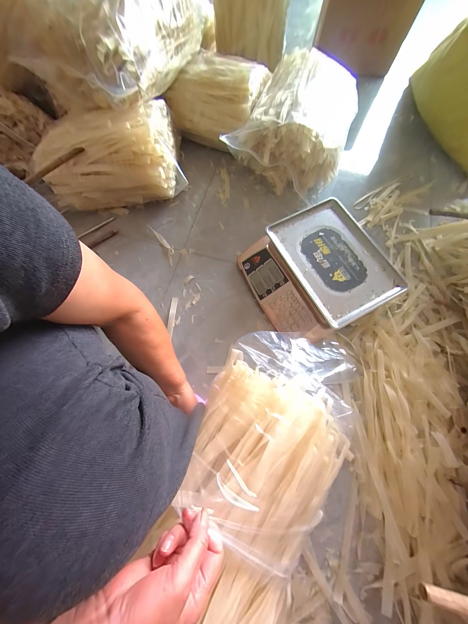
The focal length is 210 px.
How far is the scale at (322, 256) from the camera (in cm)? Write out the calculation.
Endpoints: (261, 308), (374, 242)
Physical size ≈ 38.4 cm
Apparent size = √((374 − 261)² + (308 − 242)²) = 131 px
Distance from the camera = focal length × physical size / apparent size = 210 × 38.4 / 131 = 61.6 cm
